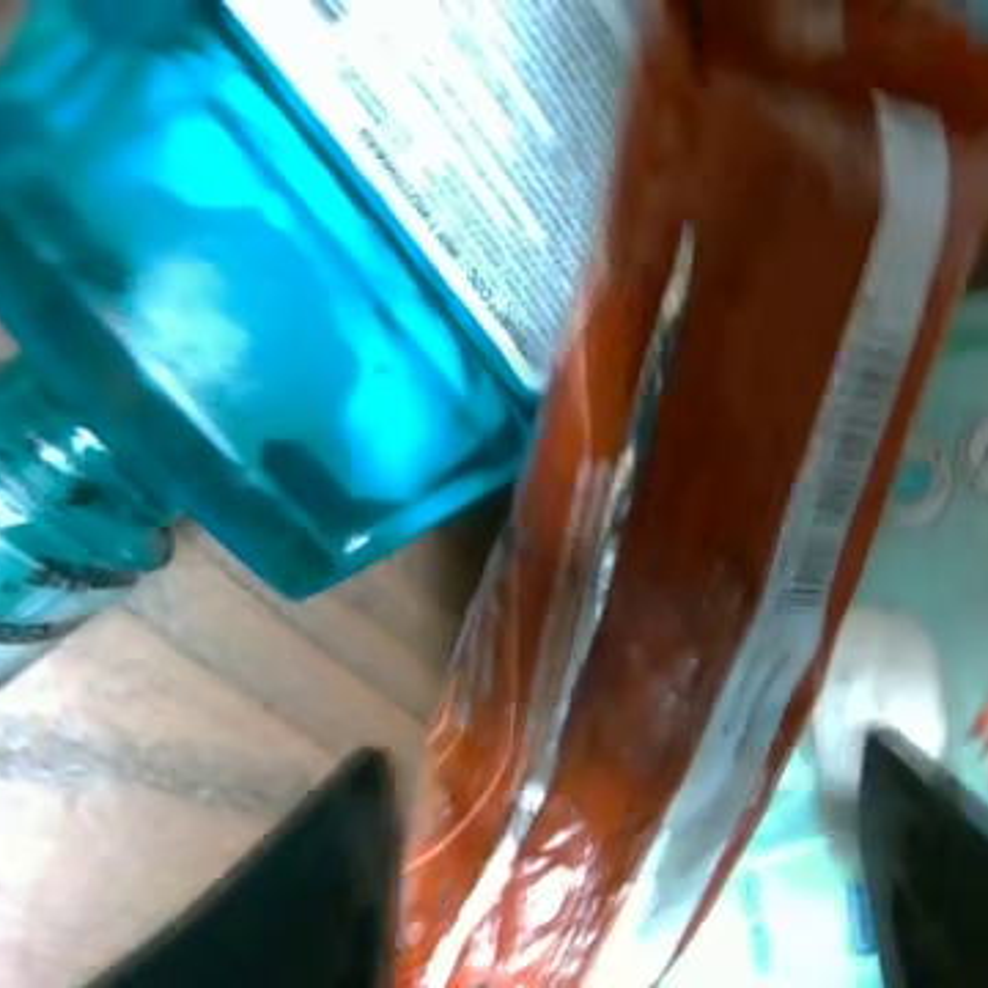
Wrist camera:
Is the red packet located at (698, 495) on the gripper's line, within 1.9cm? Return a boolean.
False

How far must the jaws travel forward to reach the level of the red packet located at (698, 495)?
~0.7cm.

